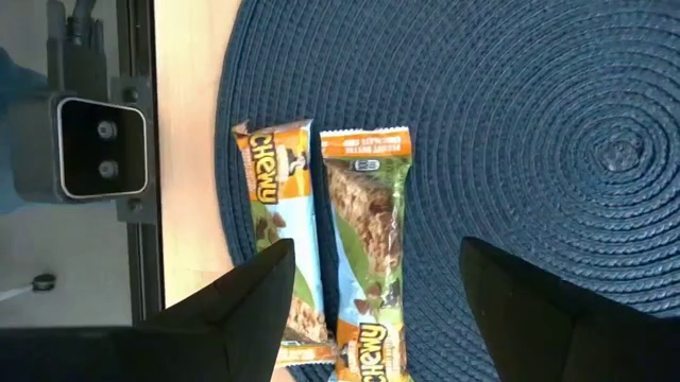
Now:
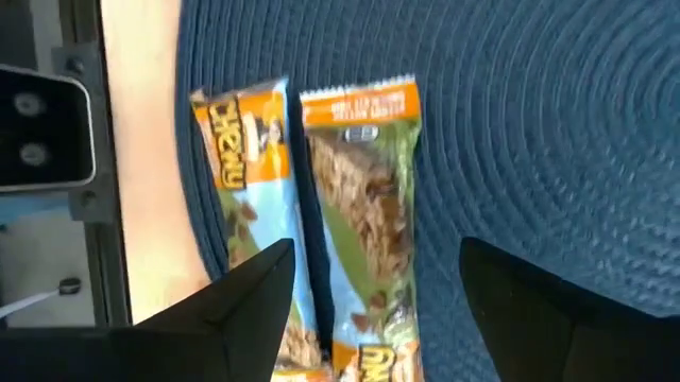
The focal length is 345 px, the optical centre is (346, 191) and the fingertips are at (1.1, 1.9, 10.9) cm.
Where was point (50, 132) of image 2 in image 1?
[113, 149]
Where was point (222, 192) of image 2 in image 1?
[256, 204]
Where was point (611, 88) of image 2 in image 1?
[546, 141]
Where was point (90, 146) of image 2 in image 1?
[144, 163]
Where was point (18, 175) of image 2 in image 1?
[93, 186]
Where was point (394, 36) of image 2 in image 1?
[393, 92]
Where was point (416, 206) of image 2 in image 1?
[405, 221]
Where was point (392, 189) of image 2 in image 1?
[389, 208]
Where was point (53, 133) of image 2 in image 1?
[115, 149]
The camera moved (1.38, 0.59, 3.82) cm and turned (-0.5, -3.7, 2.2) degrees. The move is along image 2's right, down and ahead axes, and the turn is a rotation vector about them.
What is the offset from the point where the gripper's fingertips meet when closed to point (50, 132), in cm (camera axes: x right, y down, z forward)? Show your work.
In image 1: (113, 149)
Lens distortion: small
Without the rotation = (113, 149) rotated by (0.5, 3.7, -2.2) degrees = (143, 156)
Parallax in x = 143 - 50 = 93 px
Pixels from centre = 143 - 346 = -203 px
Depth = (focal length * move right - pixels from centre * move ahead) / parallax = (345 * 1.38 - (-203) * 3.82) / 93 = (476.1 - (-775.46)) / 93 = 1251.56 / 93 = 13.5 cm
Right of the camera ~ -11.8 cm
Down from the camera ~ -2.3 cm
From the fingertips = (right, down, depth) - fingertips = (-11.8, -2.3, 13.5) - (1.1, 1.9, 10.9) = (-12.9, -4.2, 2.6) cm
Would the fingertips close on that exact spot? no
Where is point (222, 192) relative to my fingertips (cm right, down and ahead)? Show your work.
In image 1: (256, 204)
Lens distortion: small
Without the rotation = (256, 204) rotated by (0.5, 3.7, -2.2) degrees = (280, 204)
Parallax in x = 280 - 222 = 58 px
Pixels from centre = 280 - 346 = -66 px
Depth = (focal length * move right - pixels from centre * move ahead) / parallax = (345 * 1.38 - (-66) * 3.82) / 58 = (476.1 - (-252.12)) / 58 = 728.22 / 58 = 12.6 cm
Right of the camera = (x - centre x) * depth / focal length = (222 - 346) * 12.6 / 345 = -4.5 cm
Down from the camera = (y - centre y) * depth / focal length = (192 - 191) * 12.6 / 345 = 0.0 cm
From the fingertips = (right, down, depth) - fingertips = (-4.5, 0.0, 12.6) - (1.1, 1.9, 10.9) = (-5.6, -1.9, 1.7) cm
Would the fingertips close on that exact spot? no
